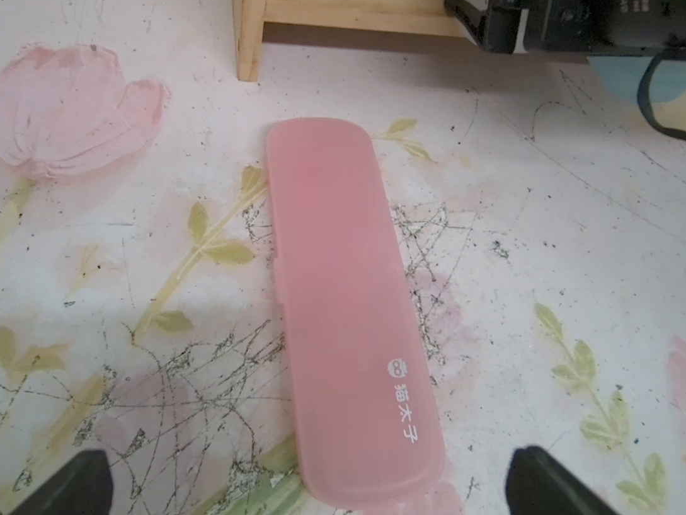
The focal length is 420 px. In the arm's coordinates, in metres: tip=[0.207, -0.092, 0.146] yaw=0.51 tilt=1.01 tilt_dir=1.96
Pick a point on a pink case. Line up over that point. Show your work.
Pink case: at (370, 438)
Spot straight below the gripper: (261, 485)
Gap right in the image ≈ 0.050 m
Gap up in the image ≈ 0.018 m
Image right, in the arm's axes = (cos(yaw), sin(yaw)) = (cos(0.51), sin(0.51)) = (0.873, 0.488)
Image up, in the arm's axes = (-sin(yaw), cos(yaw)) = (-0.488, 0.873)
Move = gap right × image right + gap up × image up = 0.050 × (0.873, 0.488) + 0.018 × (-0.488, 0.873) = (0.035, 0.040) m
Goal = tip + move = (0.207, -0.092) + (0.035, 0.040) = (0.242, -0.052) m
Length of the move = √(0.035² + 0.040²) = 0.053 m
Already lined up (within 0.02 m)? 0.053 ≥ 0.02, so no
